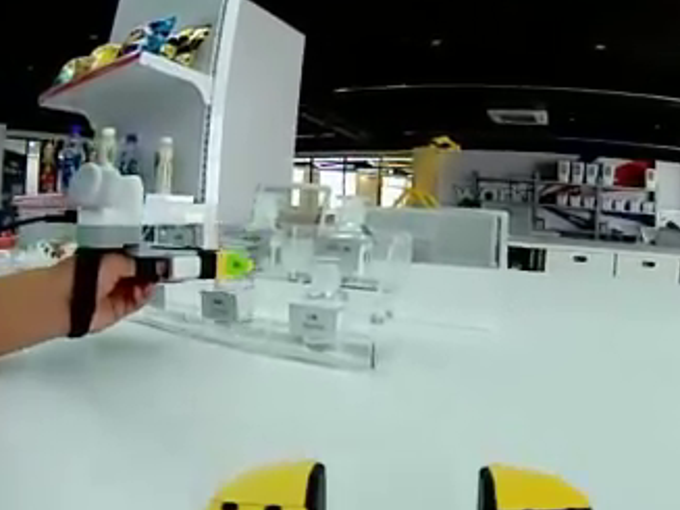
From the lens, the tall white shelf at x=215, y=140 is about 1302 mm away.
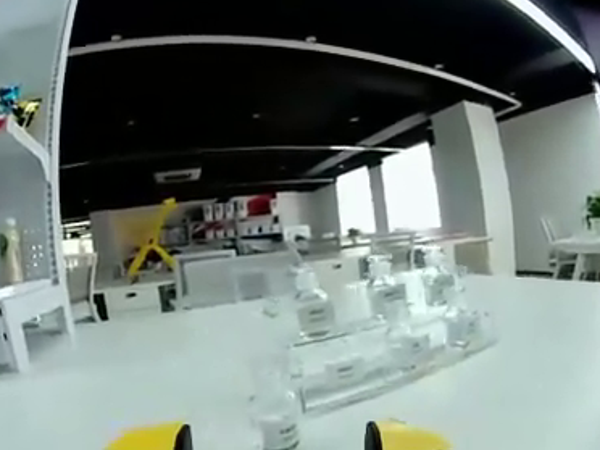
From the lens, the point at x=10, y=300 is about 477 mm away.
